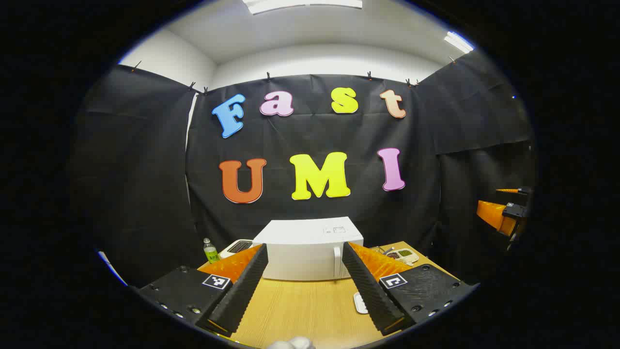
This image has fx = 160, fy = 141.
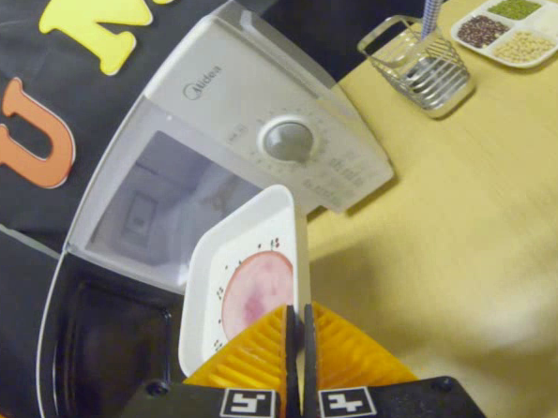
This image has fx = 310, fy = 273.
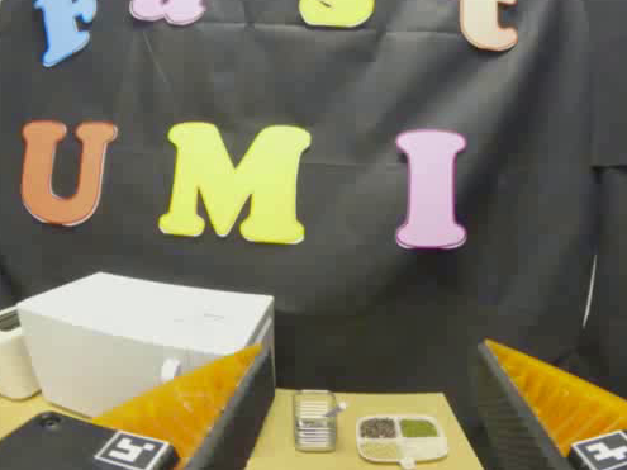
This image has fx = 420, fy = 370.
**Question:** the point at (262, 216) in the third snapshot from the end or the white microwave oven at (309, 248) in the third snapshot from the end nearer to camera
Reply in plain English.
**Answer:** Of the point at (262, 216) in the third snapshot from the end and the white microwave oven at (309, 248) in the third snapshot from the end, the shallower in depth is the white microwave oven at (309, 248) in the third snapshot from the end.

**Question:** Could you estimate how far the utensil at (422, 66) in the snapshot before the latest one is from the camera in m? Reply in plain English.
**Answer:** The utensil at (422, 66) in the snapshot before the latest one has a depth from the camera of 0.284 m.

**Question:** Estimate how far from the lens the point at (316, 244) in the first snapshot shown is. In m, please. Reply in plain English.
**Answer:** The point at (316, 244) in the first snapshot shown sits 0.463 m from the camera.

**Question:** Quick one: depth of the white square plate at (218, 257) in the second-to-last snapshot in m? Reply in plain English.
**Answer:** The white square plate at (218, 257) in the second-to-last snapshot is at a depth of 0.282 m.

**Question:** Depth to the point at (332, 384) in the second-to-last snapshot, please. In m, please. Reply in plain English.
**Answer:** The distance between the lens and the point at (332, 384) in the second-to-last snapshot is 0.082 m.

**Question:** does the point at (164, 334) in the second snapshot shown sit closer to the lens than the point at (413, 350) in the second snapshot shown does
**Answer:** No.

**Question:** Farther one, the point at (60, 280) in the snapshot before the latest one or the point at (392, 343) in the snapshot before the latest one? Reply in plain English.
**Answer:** Between the point at (60, 280) in the snapshot before the latest one and the point at (392, 343) in the snapshot before the latest one, the greater distance from the camera belongs to the point at (60, 280) in the snapshot before the latest one.

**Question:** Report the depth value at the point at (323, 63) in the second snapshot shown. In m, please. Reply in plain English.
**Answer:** From the lens, the point at (323, 63) in the second snapshot shown is about 0.556 m away.

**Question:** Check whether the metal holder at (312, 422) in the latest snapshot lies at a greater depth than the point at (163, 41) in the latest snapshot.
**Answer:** No.

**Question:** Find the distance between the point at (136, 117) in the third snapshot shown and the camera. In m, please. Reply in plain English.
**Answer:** The point at (136, 117) in the third snapshot shown sits 0.940 m from the camera.

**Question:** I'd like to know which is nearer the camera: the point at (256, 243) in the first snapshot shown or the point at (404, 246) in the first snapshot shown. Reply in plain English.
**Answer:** In the comparison between the point at (256, 243) in the first snapshot shown and the point at (404, 246) in the first snapshot shown, the closer to the camera is the point at (256, 243) in the first snapshot shown.

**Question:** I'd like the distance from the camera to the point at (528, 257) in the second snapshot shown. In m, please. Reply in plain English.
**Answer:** Measured from the camera, the point at (528, 257) in the second snapshot shown is 0.166 m away.

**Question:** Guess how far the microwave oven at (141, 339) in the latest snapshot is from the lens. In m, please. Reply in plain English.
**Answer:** From where the picture was taken, the microwave oven at (141, 339) in the latest snapshot is about 0.569 m away.

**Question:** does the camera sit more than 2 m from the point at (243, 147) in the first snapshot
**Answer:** No.

